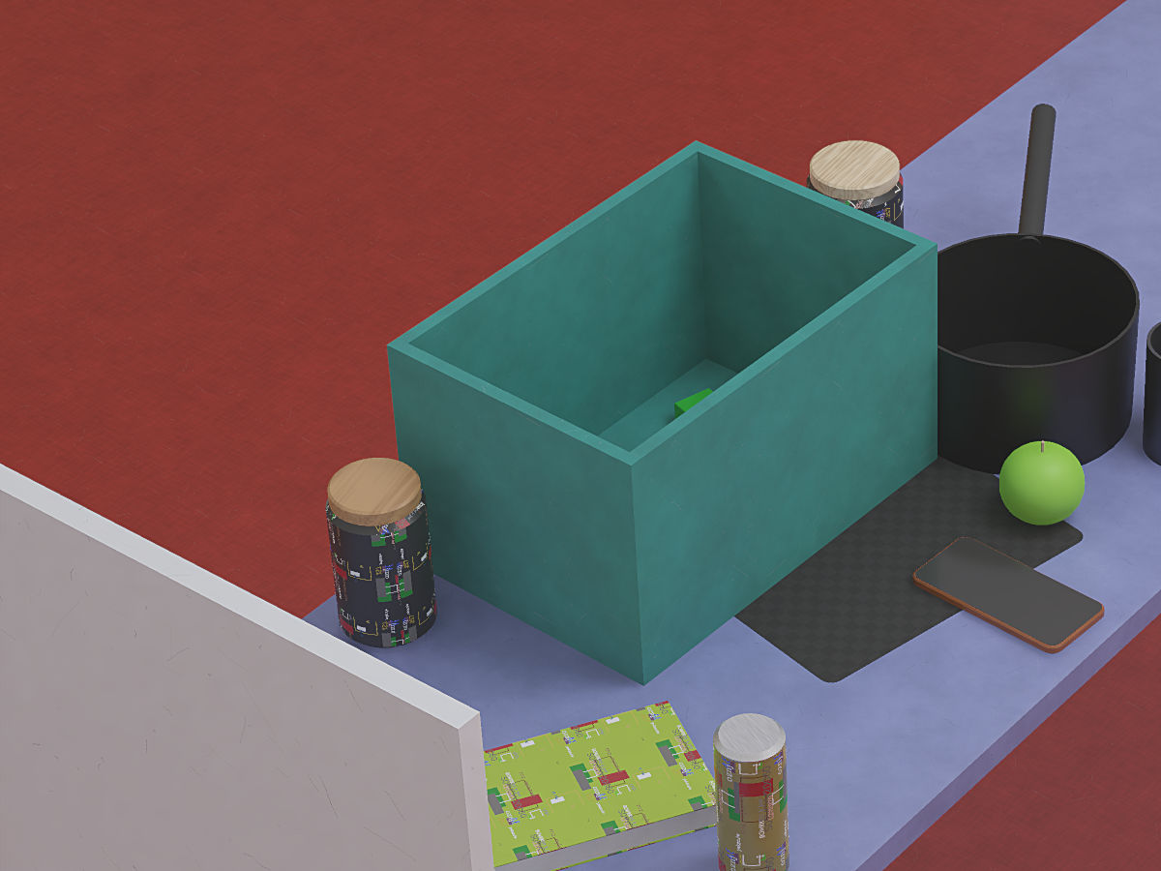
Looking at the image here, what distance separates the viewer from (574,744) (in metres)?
3.001

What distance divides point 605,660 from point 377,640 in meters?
0.185

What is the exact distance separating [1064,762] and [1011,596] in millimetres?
1191

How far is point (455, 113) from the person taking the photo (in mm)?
5448

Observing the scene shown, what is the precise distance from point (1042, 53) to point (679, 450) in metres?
2.618

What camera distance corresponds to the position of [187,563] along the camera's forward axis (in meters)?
2.543

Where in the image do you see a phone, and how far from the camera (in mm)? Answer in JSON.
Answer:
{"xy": [1008, 594], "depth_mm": 3140}

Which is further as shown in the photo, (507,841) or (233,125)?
(233,125)

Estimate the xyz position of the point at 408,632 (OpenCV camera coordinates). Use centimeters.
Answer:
(-13.9, 15.9, 313.1)

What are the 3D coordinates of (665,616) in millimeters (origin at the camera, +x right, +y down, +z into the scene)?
(67, 144, 3071)

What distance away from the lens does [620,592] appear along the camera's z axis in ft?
9.991

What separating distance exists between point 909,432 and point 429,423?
0.422m

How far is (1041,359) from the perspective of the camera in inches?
134.02

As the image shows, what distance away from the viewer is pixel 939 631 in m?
3.121

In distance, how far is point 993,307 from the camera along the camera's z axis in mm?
3406

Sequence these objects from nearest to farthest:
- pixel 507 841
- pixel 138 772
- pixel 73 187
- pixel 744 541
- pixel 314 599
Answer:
pixel 138 772
pixel 507 841
pixel 744 541
pixel 314 599
pixel 73 187

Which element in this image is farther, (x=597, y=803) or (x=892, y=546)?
(x=892, y=546)

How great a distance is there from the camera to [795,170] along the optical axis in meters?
5.282

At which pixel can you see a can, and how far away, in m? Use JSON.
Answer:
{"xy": [751, 794], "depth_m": 2.830}
